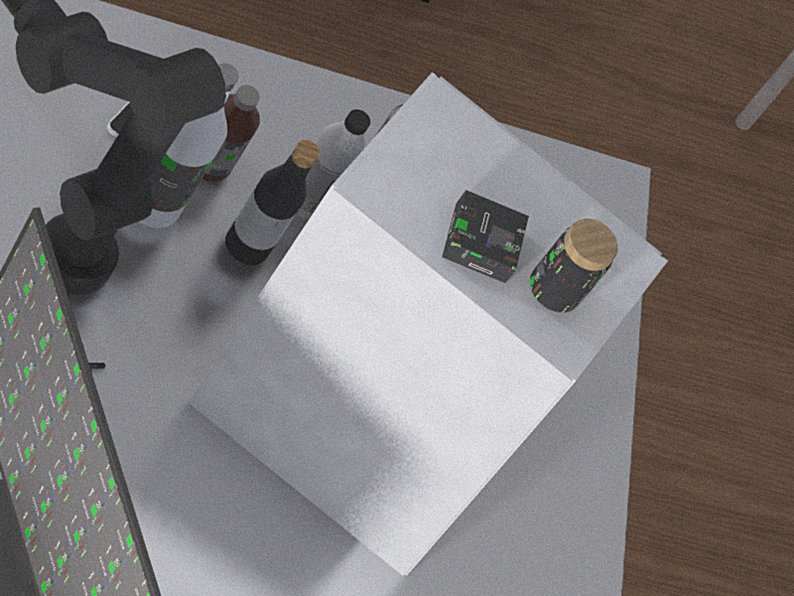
- Can you see whether the jar located at (574, 265) or the bottle located at (333, 157) is farther from the camera?
- Of the jar located at (574, 265) and the bottle located at (333, 157), the more remote from the camera is the bottle.
- What's the depth of the box located at (485, 236) in this frame in centimeters?
- The camera's distance to the box located at (485, 236) comes out to 352 centimeters.
- Please tell me the depth of the spot at (347, 522) as seen from the camera. [centimeters]
- Along the camera's viewing axis, the spot at (347, 522) is 392 centimeters out.
